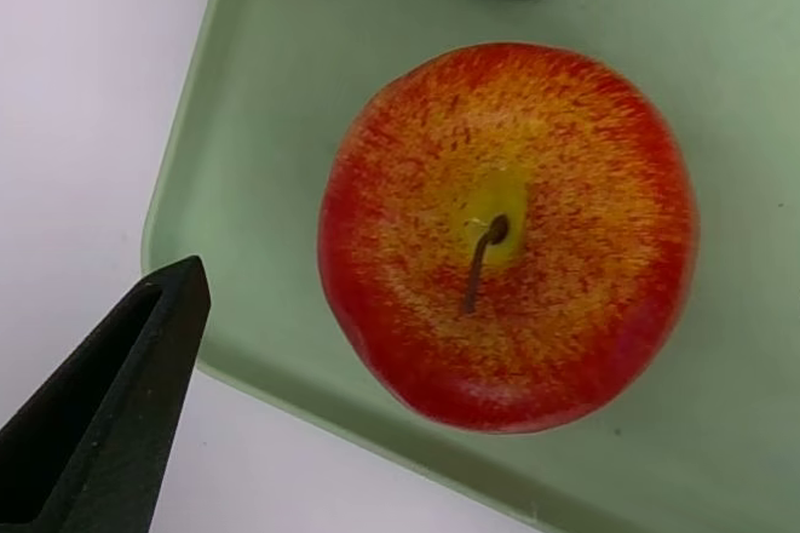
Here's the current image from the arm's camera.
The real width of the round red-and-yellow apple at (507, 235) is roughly 7 cm.
